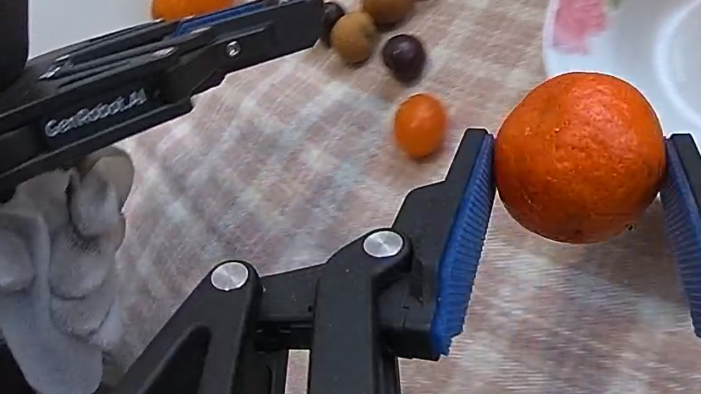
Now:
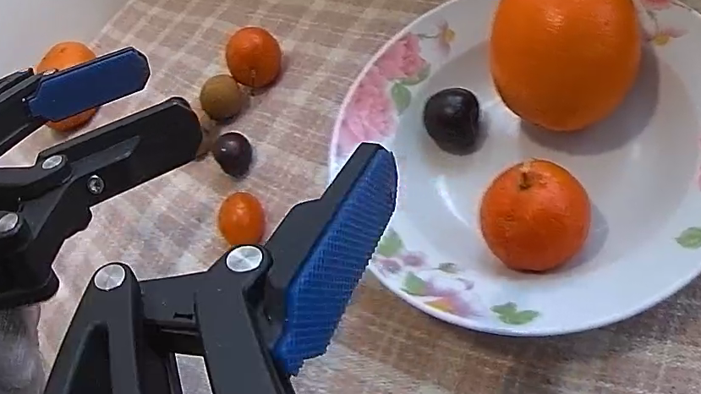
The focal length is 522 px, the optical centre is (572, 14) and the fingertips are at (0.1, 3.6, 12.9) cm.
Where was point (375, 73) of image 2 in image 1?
out of view
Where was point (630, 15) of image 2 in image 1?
out of view
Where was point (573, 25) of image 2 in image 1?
out of view
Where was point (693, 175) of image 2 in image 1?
out of view
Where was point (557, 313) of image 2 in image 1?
out of view
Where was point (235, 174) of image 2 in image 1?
[406, 80]
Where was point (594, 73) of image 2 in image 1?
out of view
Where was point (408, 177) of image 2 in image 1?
[629, 72]
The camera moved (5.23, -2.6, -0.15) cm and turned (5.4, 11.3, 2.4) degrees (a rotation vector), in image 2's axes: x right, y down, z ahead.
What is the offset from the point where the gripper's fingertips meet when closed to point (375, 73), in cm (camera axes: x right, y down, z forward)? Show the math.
In image 1: out of view, so can't triangulate
Estimated depth ~ 23.4 cm
Right of the camera ~ -9.3 cm
Down from the camera ~ 2.8 cm
Offset = (right, down, depth) - fingertips = (-9.3, 2.8, 23.4) - (0.1, 3.6, 12.9) = (-9.4, -0.8, 10.5) cm
Between the fingers? no
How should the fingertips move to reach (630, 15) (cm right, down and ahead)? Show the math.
In image 1: out of view, so can't triangulate
Estimated depth ~ 21.2 cm
Right of the camera = (x - centre x) * depth / focal length = (630 - 572) * 21.2 / 522 = 2.4 cm
Down from the camera = (y - centre y) * depth / focal length = (15 - 14) * 21.2 / 522 = 0.0 cm
Offset = (right, down, depth) - fingertips = (2.4, 0.0, 21.2) - (0.1, 3.6, 12.9) = (2.3, -3.6, 8.3) cm
Between the fingers? no
